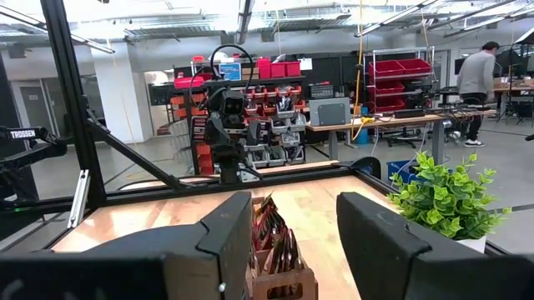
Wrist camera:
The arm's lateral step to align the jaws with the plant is 18.8 centimeters to the right.
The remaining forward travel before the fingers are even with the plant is 16.9 centimeters.
